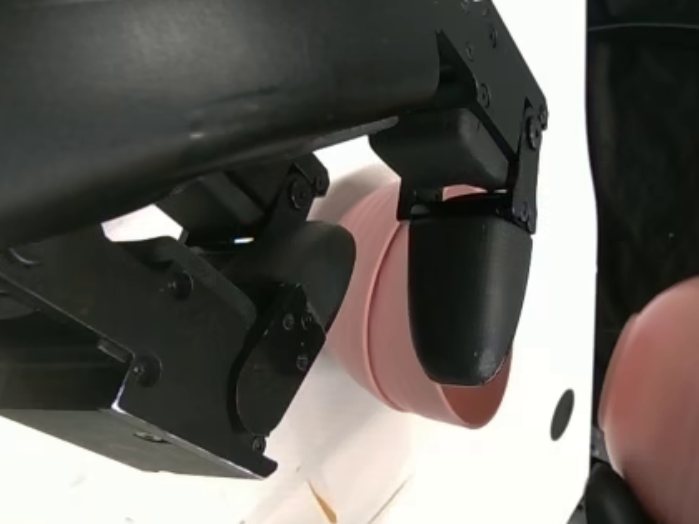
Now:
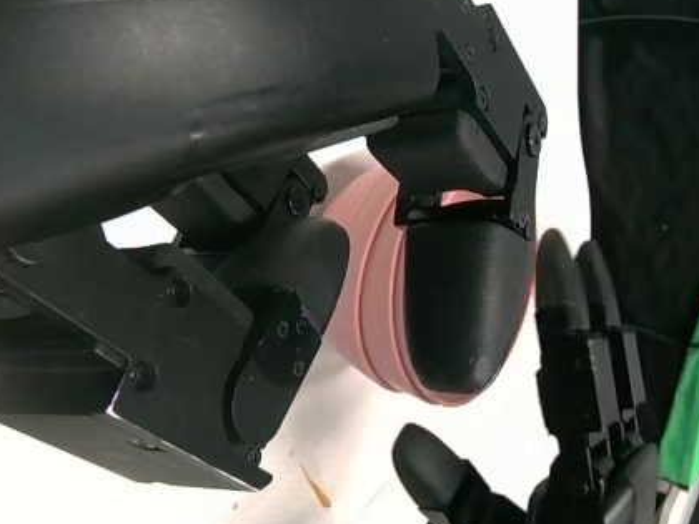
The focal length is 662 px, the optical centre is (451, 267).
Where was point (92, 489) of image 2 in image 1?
[99, 511]
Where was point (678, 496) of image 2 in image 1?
hidden
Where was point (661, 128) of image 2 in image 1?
[668, 136]
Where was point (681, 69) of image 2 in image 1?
[688, 77]
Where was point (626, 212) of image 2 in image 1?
[632, 219]
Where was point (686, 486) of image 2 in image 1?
hidden
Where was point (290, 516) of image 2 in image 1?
out of view
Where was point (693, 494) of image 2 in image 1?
out of view
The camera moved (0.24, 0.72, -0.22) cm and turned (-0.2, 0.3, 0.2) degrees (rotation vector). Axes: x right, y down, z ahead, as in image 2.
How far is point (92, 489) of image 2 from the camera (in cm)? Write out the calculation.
In image 1: (99, 511)
Lens distortion: small
Corrected for the turn = (99, 511) rotated by (0.2, -0.3, -0.2) degrees = (96, 510)
Disparity in y = 510 − 489 = 21 px
Pixels from centre = 510 − 267 = 243 px
Depth = (focal length × move down − pixels from centre × move ahead) ÷ disparity = (662 × 0.72 − 243 × (-0.22)) ÷ 21 = (476.64 − (-53.46)) ÷ 21 = 530.1 ÷ 21 = 25.2 cm
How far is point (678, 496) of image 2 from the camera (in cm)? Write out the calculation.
In image 1: hidden, so can't triangulate
Depth by eye ≈ 127.3 cm
